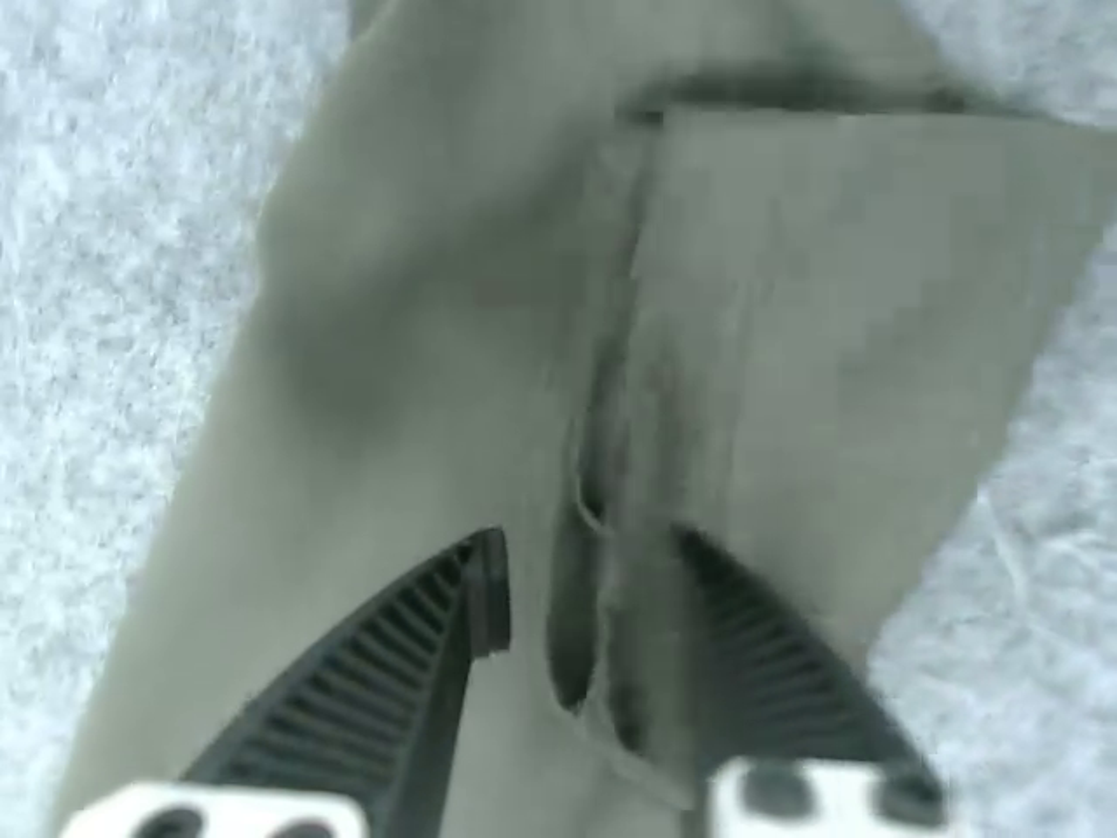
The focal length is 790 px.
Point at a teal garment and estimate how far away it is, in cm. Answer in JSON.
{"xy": [739, 213], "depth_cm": 13.7}
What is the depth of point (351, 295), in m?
0.152
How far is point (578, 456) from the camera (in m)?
0.148
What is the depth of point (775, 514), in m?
0.140
